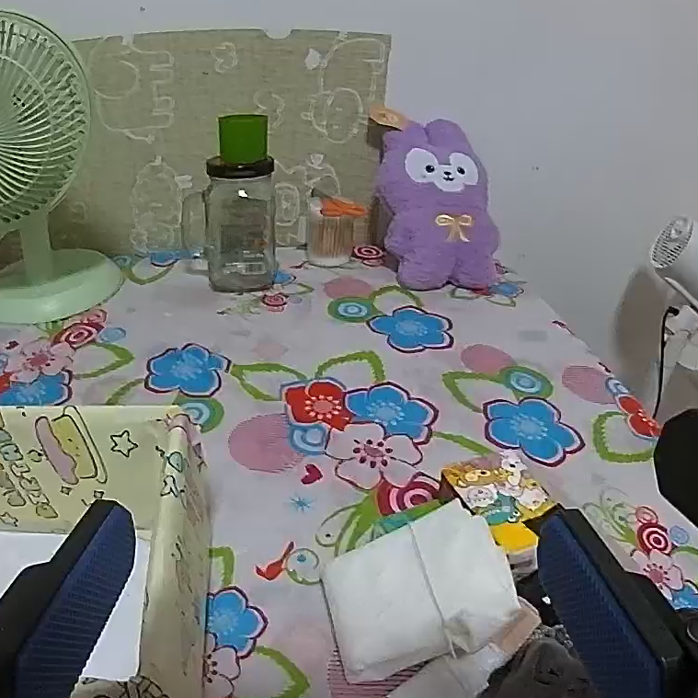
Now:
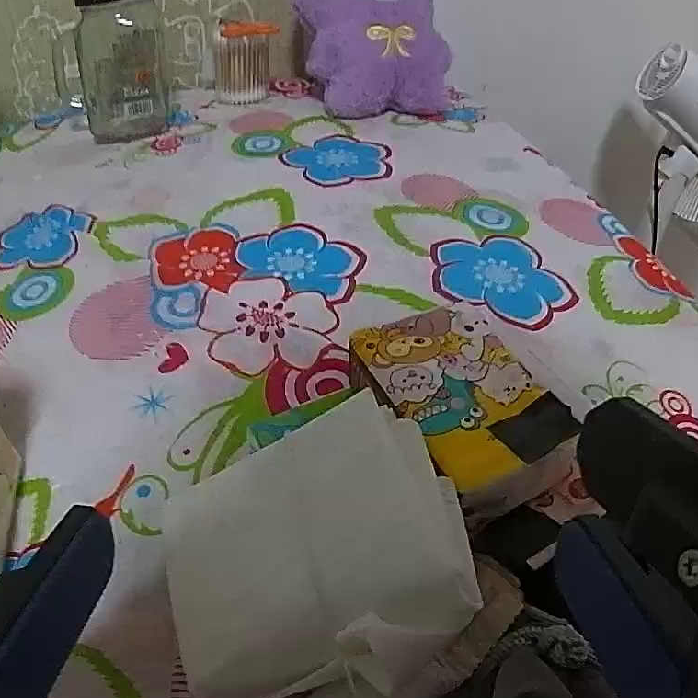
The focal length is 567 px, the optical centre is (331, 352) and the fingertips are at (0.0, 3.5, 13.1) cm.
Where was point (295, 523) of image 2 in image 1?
[420, 569]
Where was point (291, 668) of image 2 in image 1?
[418, 646]
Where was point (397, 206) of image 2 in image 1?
[458, 372]
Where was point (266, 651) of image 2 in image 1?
[403, 636]
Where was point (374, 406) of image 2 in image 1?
[462, 508]
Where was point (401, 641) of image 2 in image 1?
[482, 629]
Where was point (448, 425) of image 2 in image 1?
[500, 520]
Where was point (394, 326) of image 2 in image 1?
[467, 463]
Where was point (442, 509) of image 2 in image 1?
[501, 563]
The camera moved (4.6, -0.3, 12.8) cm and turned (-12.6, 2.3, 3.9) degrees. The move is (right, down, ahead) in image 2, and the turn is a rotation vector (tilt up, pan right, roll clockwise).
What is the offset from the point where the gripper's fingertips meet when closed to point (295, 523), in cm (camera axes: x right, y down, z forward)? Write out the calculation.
Same point in image 1: (420, 569)
Lens distortion: too large to triangulate
Depth: about 14.6 cm
Right of the camera = (x - centre x) * depth / focal length = (295 - 331) * 14.6 / 567 = -0.9 cm
Down from the camera = (y - centre y) * depth / focal length = (523 - 352) * 14.6 / 567 = 4.4 cm
Offset = (right, down, depth) - fingertips = (-0.9, 4.4, 14.6) - (0.0, 3.5, 13.1) = (-0.9, 0.9, 1.5) cm
Would the fingertips close on that exact spot? maybe
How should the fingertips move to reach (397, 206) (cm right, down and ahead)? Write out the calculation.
Same point in image 1: (458, 372)
Lens distortion: small
Without the rotation = (458, 372) rotated by (12.6, -2.3, -3.9) degrees = (433, 238)
Disparity in x = 433 - 397 = 36 px
Pixels from centre = 433 - 331 = 102 px
Depth = (focal length * move right - pixels from centre * move ahead) / disparity = (567 * 4.6 - 102 * 12.8) / 36 = (2608.2 - 1305.6) / 36 = 1302.6 / 36 = 36.2 cm
Right of the camera: about 4.3 cm
Down from the camera: about -9.6 cm
Offset = (right, down, depth) - fingertips = (4.3, -9.6, 36.2) - (0.0, 3.5, 13.1) = (4.3, -13.1, 23.1) cm
Would the fingertips close on that exact spot? no
